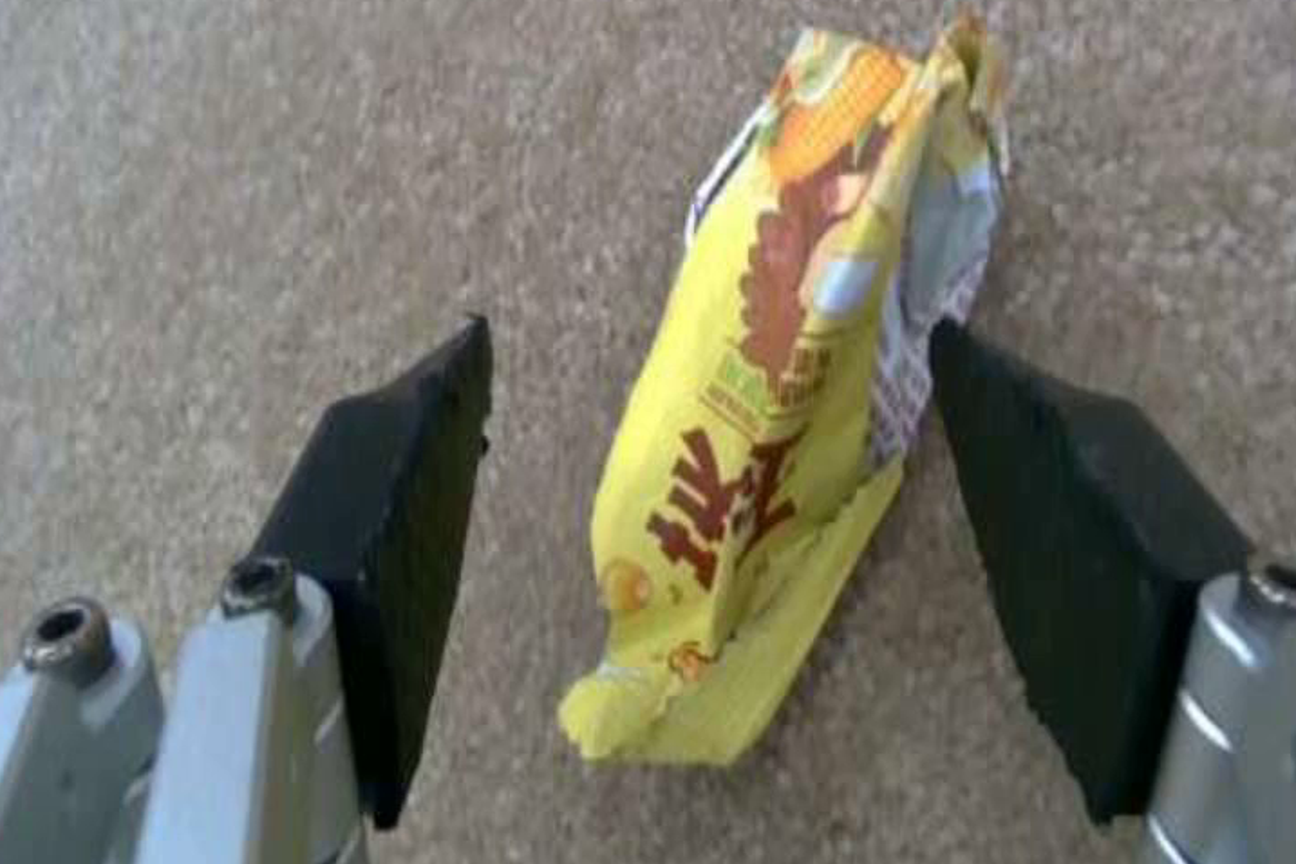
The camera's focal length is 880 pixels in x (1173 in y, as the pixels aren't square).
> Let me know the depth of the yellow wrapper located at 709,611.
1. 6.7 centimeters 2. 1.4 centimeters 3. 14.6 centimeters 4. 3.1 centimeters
3. 14.6 centimeters
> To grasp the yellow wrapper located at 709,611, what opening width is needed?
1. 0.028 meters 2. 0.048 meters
2. 0.048 meters
